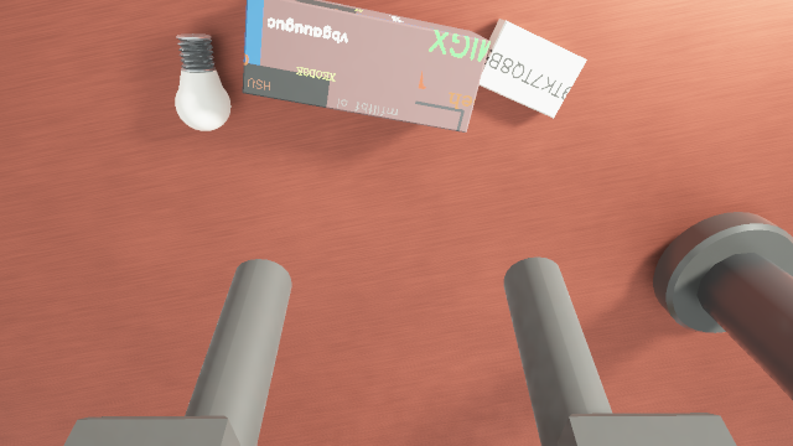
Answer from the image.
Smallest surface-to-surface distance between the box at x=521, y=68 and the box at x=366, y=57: 0.6 centimetres
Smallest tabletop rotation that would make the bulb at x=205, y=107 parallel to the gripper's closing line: 87 degrees
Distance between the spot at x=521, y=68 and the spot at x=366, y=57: 9.0 centimetres
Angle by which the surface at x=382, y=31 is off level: 0 degrees
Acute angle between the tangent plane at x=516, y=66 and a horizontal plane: 0 degrees
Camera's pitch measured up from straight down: 27 degrees
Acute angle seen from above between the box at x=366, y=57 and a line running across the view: 11 degrees
